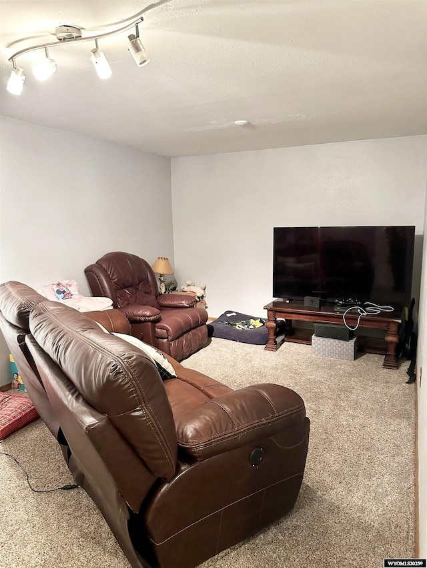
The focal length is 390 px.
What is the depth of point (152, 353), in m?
2.387
